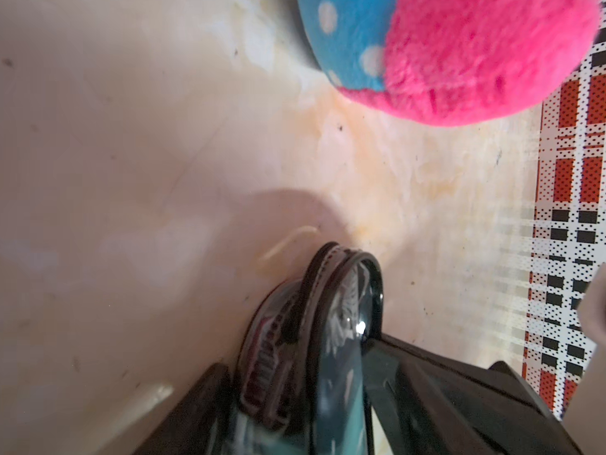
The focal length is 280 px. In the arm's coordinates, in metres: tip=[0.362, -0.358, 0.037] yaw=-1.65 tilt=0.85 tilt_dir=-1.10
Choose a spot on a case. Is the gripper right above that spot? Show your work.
Case: pixel (337, 317)
Going straight down, the gripper lands at: (312, 378)
Offset right in the image ≈ 0.007 m
Offset up in the image ≈ 0.020 m
Image right, in the arm's axes = (cos(yaw), sin(yaw)) = (cos(-1.65), sin(-1.65)) = (-0.079, -0.997)
Image up, in the arm's axes = (-sin(yaw), cos(yaw)) = (0.997, -0.079)
Move = offset right × image right + offset up × image up = 0.007 × (-0.079, -0.997) + 0.020 × (0.997, -0.079) = (0.019, -0.009) m
Target = tip + move = (0.362, -0.358) + (0.019, -0.009) = (0.381, -0.367) m
Distance to move = √(0.019² + (-0.009)²) = 0.021 m
Lined up (within 0.02 m)? 0.021 ≥ 0.02, so no
